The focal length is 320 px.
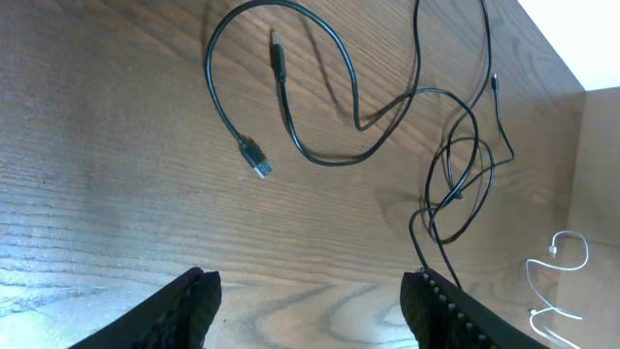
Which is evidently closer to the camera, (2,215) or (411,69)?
(2,215)

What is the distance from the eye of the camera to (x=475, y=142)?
502 millimetres

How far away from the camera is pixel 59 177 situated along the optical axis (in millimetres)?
210

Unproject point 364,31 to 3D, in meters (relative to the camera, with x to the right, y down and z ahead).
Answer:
(0.062, -0.164, 0.361)

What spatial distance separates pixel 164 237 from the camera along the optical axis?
25.1 centimetres

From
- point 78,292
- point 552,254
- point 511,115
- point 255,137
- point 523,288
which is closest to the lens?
point 78,292

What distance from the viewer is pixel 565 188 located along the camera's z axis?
2.665 ft

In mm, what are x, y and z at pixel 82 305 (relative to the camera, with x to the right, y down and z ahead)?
(-161, 93, 223)

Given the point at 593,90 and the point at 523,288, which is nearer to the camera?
the point at 523,288

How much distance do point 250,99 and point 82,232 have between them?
16.5cm

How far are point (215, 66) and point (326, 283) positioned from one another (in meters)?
0.25

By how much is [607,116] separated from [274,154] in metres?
0.98

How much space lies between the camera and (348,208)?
14.37 inches

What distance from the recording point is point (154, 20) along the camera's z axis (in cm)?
23.7

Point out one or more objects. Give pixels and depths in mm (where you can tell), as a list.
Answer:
- black cable (325, 162)
- light wall (597, 166): 813 mm

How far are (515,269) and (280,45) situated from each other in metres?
0.67

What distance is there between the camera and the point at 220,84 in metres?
0.27

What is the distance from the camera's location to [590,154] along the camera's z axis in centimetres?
82.9
